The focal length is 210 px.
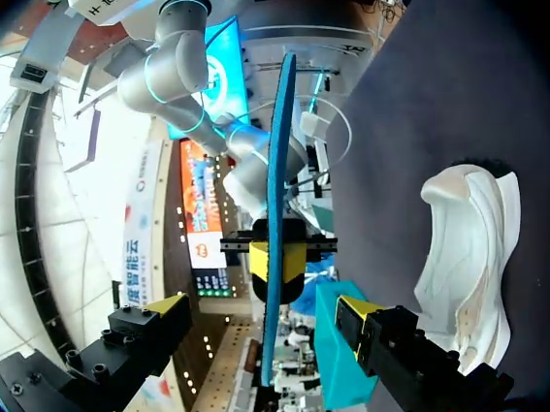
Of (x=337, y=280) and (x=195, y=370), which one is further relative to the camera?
(x=195, y=370)

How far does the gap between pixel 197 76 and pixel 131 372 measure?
40.8 centimetres

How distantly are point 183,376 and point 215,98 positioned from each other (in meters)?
6.77

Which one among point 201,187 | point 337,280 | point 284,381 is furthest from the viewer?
point 201,187

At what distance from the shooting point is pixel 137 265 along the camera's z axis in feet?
19.75

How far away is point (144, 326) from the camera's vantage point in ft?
0.18

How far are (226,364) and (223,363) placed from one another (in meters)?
0.11

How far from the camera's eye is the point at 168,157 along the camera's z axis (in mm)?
6094

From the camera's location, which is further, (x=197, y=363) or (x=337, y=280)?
(x=197, y=363)

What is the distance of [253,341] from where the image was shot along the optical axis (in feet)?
20.20

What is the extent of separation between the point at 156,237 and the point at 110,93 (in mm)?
5609

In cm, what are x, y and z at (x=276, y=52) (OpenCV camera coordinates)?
(7.2, -249.0, 264.6)

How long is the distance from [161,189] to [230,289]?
185.29 inches

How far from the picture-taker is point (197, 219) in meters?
7.20

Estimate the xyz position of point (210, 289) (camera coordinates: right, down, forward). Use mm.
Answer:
(-2653, 3407, 7628)

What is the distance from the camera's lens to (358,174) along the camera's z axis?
2.009 feet

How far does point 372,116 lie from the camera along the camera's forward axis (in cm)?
44.8

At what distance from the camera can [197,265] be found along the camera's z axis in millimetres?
7454

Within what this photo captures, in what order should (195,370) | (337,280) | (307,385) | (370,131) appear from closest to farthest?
(370,131)
(337,280)
(307,385)
(195,370)

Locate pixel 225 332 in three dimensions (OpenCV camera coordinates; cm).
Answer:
(-191.4, 500.8, 682.8)

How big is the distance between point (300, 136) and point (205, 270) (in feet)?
23.08

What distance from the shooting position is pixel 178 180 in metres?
6.96

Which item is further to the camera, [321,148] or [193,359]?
[193,359]
